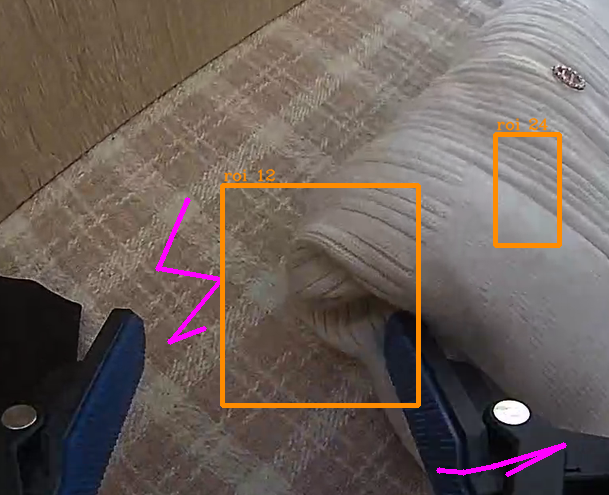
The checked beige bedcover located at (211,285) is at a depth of 6.3 inches.
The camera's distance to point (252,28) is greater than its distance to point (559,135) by 3.4 inches.
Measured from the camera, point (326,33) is 8.5 inches away.
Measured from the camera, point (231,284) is 6.4 inches away.
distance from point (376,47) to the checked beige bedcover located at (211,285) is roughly 5.4 inches
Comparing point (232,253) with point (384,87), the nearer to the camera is point (232,253).
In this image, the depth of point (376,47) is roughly 8.5 inches.
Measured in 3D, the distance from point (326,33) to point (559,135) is 5.3 inches.
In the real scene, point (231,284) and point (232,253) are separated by 0.4 inches, point to point.
